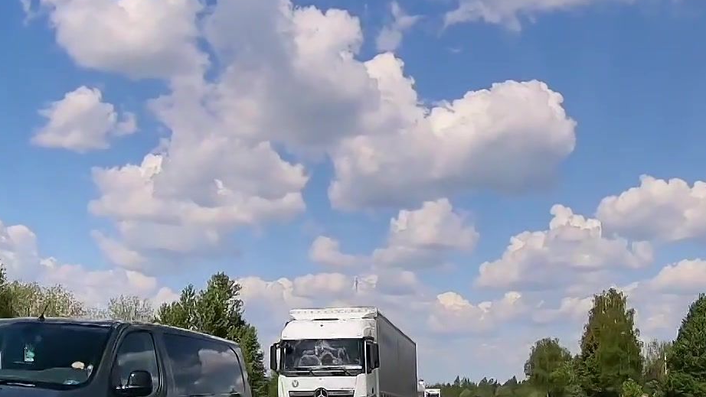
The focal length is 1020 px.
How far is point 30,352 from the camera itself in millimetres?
9997

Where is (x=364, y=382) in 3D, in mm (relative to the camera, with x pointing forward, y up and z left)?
(31387, -5616, -408)

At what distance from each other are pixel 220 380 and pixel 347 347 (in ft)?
62.2

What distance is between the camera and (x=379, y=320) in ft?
109

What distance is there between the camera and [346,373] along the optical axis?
103 ft

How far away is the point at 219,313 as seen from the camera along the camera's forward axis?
7712cm

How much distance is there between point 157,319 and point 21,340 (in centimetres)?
6804

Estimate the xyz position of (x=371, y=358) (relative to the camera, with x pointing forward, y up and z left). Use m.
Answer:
(32.02, -4.98, -0.63)

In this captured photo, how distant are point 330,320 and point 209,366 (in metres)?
19.8

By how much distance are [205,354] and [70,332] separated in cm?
257

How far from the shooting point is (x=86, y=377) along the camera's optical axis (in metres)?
9.70

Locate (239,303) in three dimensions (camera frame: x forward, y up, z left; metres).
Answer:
(80.37, -8.05, 8.55)

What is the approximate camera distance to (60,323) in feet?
34.1

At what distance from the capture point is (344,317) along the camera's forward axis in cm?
3239

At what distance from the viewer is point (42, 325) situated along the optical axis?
34.1 ft

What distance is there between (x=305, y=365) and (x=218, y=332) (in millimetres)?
43208

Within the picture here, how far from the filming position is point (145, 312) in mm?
81003
